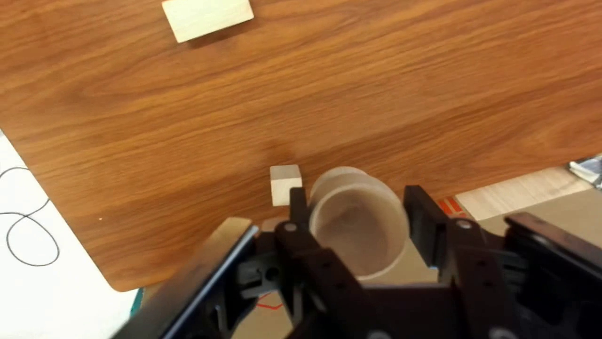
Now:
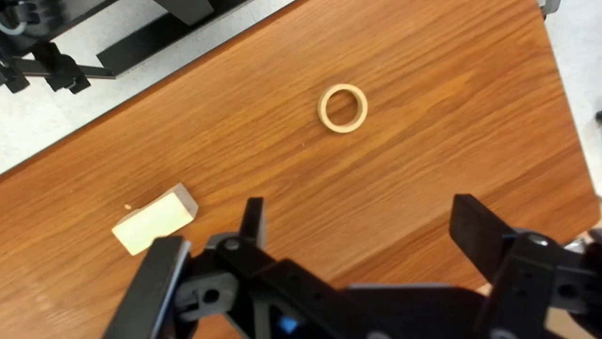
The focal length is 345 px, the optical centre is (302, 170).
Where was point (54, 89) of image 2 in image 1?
out of view
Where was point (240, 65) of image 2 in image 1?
out of view
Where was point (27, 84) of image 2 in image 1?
out of view
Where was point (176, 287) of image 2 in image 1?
on the gripper
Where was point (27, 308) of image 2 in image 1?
[44, 84]
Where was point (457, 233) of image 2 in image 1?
on the gripper
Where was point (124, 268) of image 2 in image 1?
[161, 66]
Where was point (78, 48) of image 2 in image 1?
out of view
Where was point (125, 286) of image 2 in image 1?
[158, 88]
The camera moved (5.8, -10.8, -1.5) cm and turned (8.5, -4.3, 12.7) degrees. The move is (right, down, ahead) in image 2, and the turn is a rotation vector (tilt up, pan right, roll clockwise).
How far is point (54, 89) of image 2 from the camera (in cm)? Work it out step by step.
Match in image 1: out of view, so can't triangulate
Depth by eye ≈ 35.9 cm
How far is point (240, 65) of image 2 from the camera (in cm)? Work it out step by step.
Match in image 1: out of view, so can't triangulate
Depth by eye ≈ 29.0 cm
